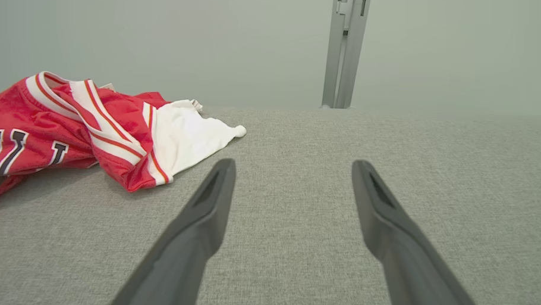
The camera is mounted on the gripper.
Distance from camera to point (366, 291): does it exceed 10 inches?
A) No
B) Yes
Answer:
A)
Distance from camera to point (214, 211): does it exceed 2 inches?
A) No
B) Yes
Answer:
B)
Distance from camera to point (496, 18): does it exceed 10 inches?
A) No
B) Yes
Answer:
B)
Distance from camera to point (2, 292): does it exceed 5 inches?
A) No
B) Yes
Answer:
B)
